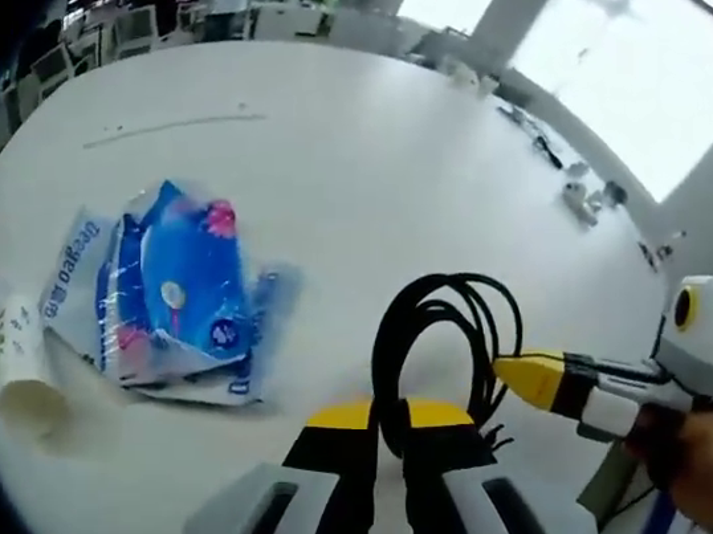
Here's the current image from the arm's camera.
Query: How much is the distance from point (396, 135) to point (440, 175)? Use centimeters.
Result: 10.1 centimeters
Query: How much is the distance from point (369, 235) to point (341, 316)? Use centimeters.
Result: 8.8 centimeters
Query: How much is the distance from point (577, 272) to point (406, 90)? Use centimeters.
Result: 54.6 centimeters
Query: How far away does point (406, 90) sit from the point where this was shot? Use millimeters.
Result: 579 millimeters
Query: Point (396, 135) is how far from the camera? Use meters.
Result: 0.402 meters
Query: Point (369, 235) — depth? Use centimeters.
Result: 26.0 centimeters
